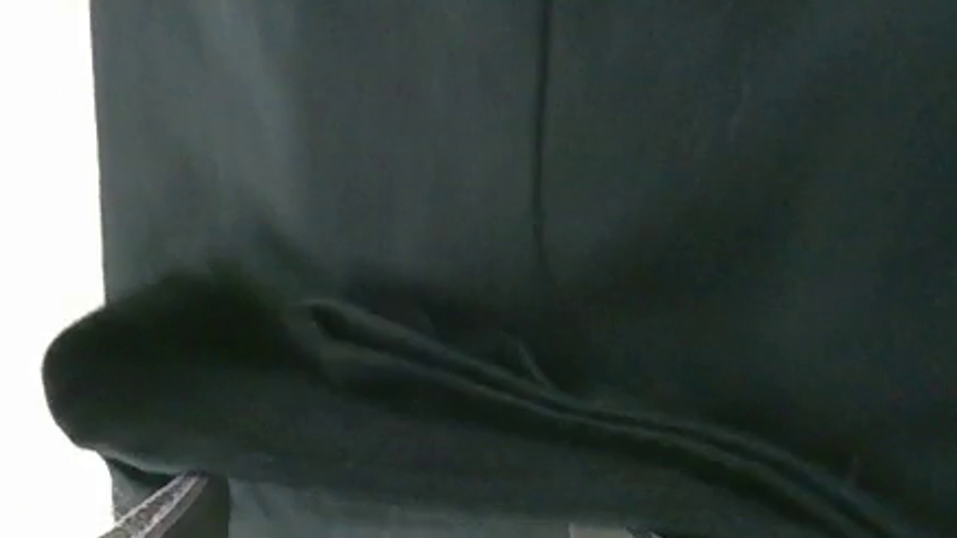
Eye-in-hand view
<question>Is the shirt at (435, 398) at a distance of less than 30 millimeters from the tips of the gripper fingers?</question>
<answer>Yes.</answer>
